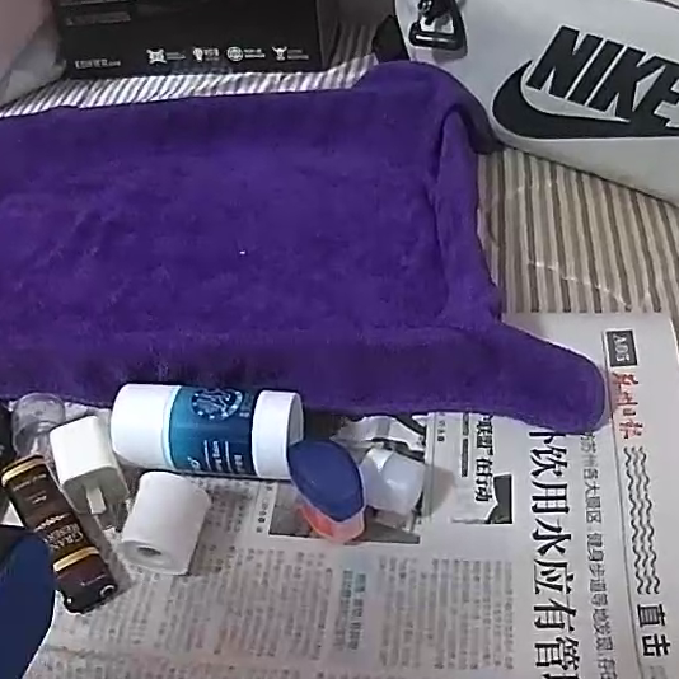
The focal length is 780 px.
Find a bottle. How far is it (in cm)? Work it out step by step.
Location: (183, 430)
Endpoints: (203, 473), (208, 388)
Span in the image = sqrt((208 - 203)**2 + (473 - 388)**2) = 85 px
True span ~ 3.4 cm
Distance = focal length * true span / span in the image = 780 * 3.4 / 85 = 31.2 cm
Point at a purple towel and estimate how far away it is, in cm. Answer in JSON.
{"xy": [219, 240], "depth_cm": 42.1}
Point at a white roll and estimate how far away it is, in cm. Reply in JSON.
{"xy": [169, 504], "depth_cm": 28.4}
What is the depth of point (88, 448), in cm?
30.2
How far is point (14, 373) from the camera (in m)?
0.336
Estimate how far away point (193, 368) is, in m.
0.330
